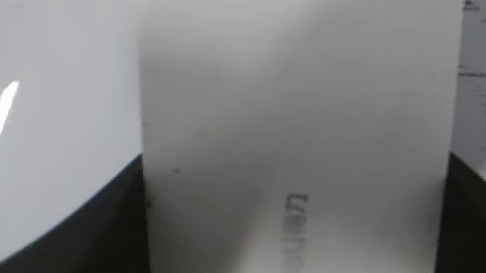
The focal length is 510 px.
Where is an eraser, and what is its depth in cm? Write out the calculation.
Location: (296, 97)
Opposite edges: (142, 122), (452, 122)
Span in pixels = 452 − 142 = 310 px
Real span ≈ 5.9 cm
Depth = focal length × real span ÷ span in pixels = 510 × 5.9 ÷ 310 = 9.7 cm
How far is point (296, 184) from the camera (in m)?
0.099
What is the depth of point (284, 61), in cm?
9.4
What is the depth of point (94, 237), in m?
0.082
